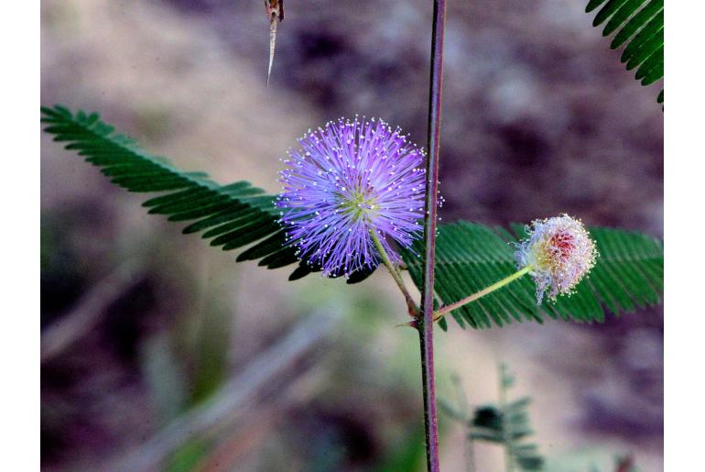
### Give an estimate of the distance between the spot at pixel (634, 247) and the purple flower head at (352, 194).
6.9 centimetres

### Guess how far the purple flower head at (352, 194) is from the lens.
12.9 centimetres

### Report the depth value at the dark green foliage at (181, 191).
15.9 centimetres

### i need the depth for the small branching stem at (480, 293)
12.0 centimetres

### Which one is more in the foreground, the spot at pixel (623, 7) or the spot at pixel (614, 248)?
the spot at pixel (623, 7)

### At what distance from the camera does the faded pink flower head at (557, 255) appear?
12.8 centimetres

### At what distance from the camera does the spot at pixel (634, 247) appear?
17.8 centimetres

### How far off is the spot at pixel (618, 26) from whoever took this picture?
13.1 centimetres

